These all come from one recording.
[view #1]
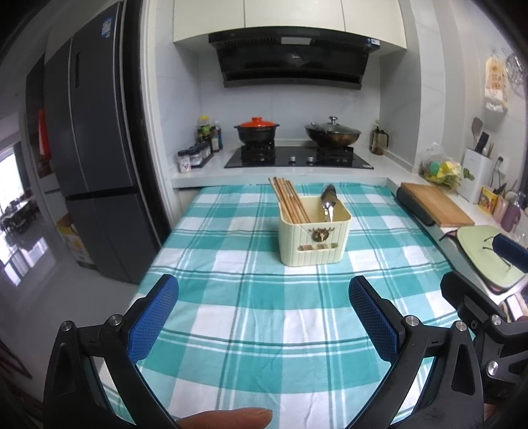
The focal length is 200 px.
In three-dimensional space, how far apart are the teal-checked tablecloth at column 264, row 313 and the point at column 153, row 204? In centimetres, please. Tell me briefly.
Somewhere around 78.7 centimetres.
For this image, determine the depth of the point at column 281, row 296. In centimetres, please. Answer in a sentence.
It's 40.6 centimetres away.
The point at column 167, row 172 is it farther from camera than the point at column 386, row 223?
yes
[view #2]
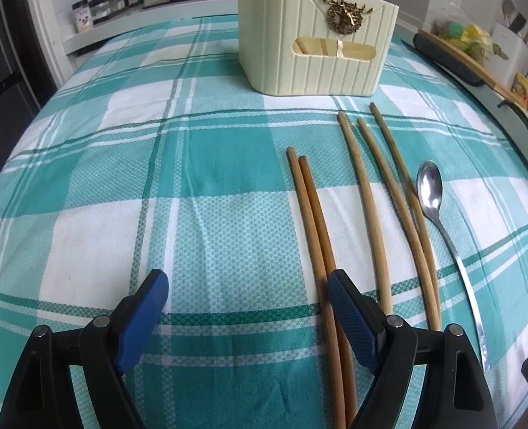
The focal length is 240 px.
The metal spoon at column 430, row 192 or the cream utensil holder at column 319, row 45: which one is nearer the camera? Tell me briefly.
The metal spoon, it seems.
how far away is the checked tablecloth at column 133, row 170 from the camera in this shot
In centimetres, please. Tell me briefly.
16.0 centimetres or so.
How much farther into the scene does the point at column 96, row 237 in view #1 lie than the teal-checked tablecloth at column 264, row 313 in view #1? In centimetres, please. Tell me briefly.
70.0 centimetres behind.
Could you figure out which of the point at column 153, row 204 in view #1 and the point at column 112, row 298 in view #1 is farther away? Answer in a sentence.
The more distant is the point at column 112, row 298 in view #1.
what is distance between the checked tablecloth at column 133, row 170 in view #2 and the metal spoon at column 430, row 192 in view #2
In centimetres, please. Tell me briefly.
Estimated: 22.7 centimetres.
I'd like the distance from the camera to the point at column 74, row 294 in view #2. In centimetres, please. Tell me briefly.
10.5 centimetres or so.
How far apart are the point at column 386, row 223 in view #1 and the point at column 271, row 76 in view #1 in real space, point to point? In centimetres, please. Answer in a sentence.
It's about 103.0 centimetres.
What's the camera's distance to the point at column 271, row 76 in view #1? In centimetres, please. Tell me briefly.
101.1 centimetres.
